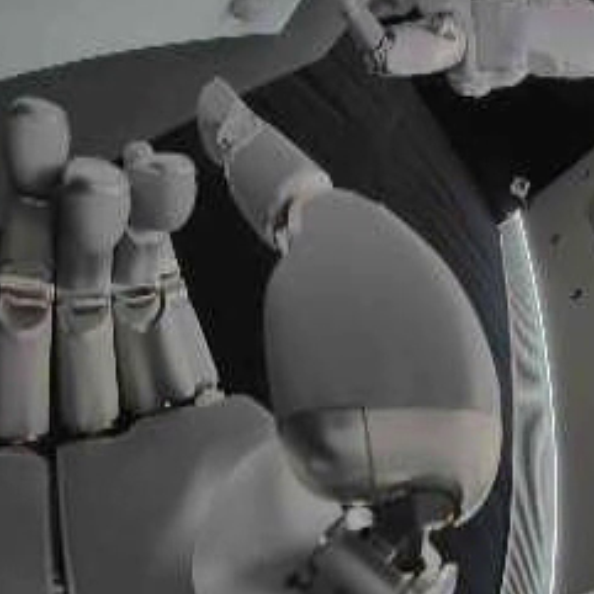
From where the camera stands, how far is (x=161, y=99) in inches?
11.49

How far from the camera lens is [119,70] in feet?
0.664

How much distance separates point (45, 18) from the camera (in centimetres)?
10.3

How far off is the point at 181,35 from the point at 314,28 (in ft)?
1.318

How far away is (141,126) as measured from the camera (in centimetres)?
29.6

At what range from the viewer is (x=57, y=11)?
0.347 feet

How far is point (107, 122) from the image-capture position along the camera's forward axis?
0.784ft

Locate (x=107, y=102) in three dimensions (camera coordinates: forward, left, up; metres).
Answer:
(0.218, 0.152, 0.124)

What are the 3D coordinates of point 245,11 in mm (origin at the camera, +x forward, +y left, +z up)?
(233, 37, 192)

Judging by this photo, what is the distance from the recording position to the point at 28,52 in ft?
0.355

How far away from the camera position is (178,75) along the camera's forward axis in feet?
0.931

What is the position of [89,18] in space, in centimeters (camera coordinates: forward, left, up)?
(12.7, 10.9, 11.9)

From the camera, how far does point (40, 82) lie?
0.142 meters
